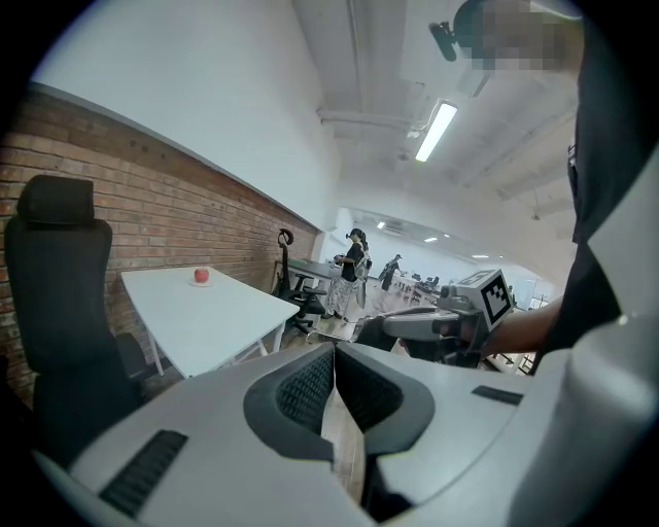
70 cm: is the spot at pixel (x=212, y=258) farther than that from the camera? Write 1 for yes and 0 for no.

1

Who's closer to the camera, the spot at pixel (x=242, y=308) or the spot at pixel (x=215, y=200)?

spot at pixel (x=242, y=308)

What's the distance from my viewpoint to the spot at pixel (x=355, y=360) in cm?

8.2

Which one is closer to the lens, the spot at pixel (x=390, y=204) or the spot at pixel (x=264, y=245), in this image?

spot at pixel (x=264, y=245)

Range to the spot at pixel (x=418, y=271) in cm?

401.3

